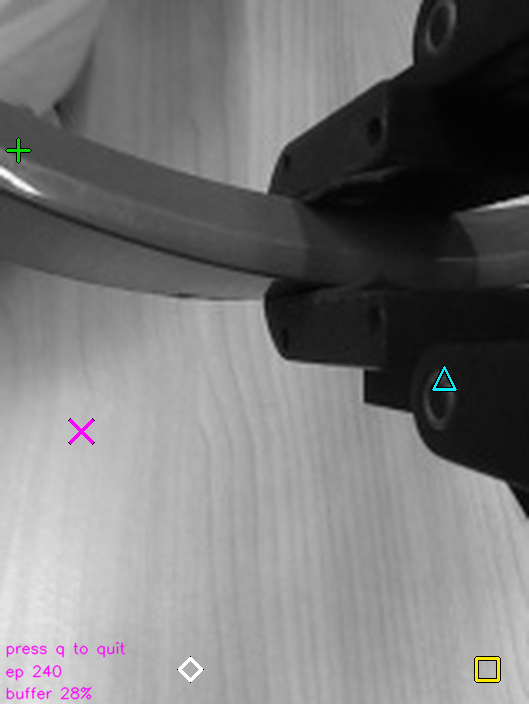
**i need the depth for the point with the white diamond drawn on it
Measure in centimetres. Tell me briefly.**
It's roughly 28.2 centimeters from the lens.

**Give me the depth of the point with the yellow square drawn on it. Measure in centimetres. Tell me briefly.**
27.4 centimeters.

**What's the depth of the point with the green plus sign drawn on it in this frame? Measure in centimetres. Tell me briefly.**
Its depth is about 7.8 centimeters.

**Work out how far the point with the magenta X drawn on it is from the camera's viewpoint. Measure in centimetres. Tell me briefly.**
Its depth is about 31.5 centimeters.

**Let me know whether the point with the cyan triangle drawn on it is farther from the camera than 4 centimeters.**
Yes

